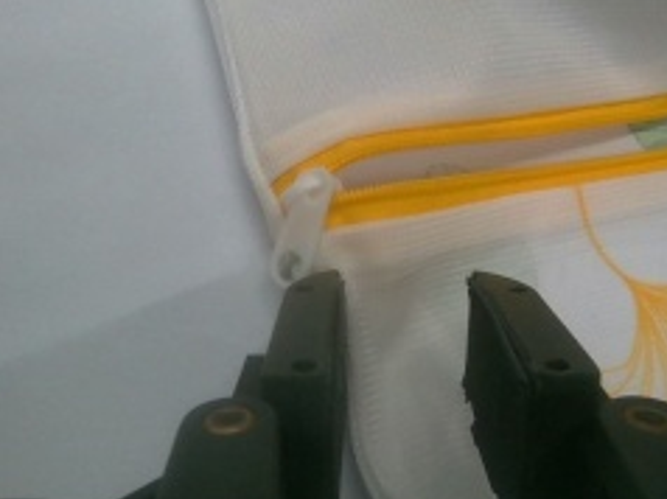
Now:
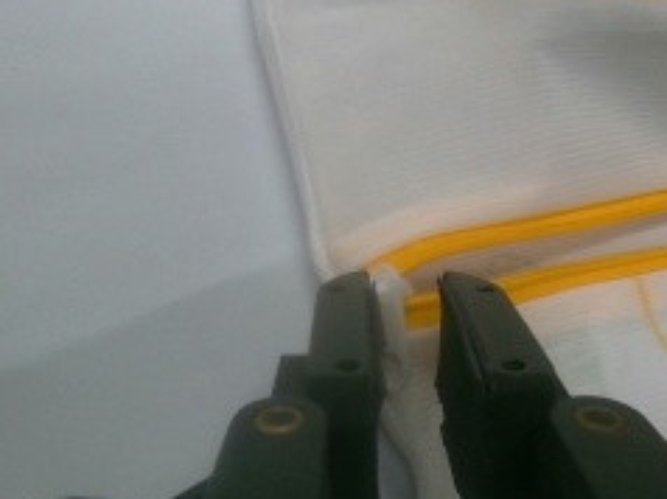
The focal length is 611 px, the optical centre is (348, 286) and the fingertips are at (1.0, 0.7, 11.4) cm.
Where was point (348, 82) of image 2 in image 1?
out of view
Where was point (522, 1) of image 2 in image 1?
out of view
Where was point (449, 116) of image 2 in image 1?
[390, 20]
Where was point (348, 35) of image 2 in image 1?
out of view
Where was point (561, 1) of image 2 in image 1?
out of view
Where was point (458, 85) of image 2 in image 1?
out of view
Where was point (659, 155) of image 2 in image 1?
[599, 66]
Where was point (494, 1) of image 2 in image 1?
out of view
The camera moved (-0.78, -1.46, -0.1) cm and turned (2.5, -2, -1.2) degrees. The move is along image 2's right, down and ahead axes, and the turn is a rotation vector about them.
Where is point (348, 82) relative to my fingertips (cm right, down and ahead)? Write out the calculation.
In image 1: out of view, so can't triangulate
Depth by eye ≈ 13.0 cm
Right of the camera = (x - centre x) * depth / focal length = (348 - 348) * 13.0 / 611 = 0.0 cm
Down from the camera = (y - centre y) * depth / focal length = (82 - 286) * 13.0 / 611 = -4.3 cm
From the fingertips = (right, down, depth) - fingertips = (0.0, -4.3, 13.0) - (1.0, 0.7, 11.4) = (-1.0, -5.0, 1.6) cm
Between the fingers? no
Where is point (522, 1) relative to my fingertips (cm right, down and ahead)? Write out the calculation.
In image 1: out of view, so can't triangulate
Depth by eye ≈ 14.1 cm
Right of the camera = (x - centre x) * depth / focal length = (522 - 348) * 14.1 / 611 = 4.0 cm
Down from the camera = (y - centre y) * depth / focal length = (1 - 286) * 14.1 / 611 = -6.6 cm
From the fingertips = (right, down, depth) - fingertips = (4.0, -6.6, 14.1) - (1.0, 0.7, 11.4) = (3.0, -7.3, 2.7) cm
Between the fingers? no
